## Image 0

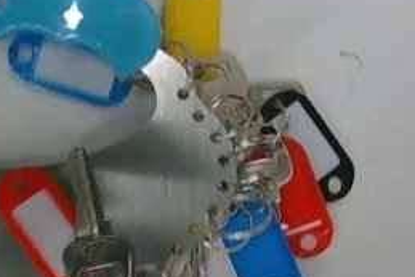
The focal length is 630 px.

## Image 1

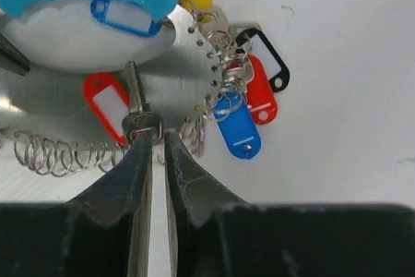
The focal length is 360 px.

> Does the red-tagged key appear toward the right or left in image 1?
left
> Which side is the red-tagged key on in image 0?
left
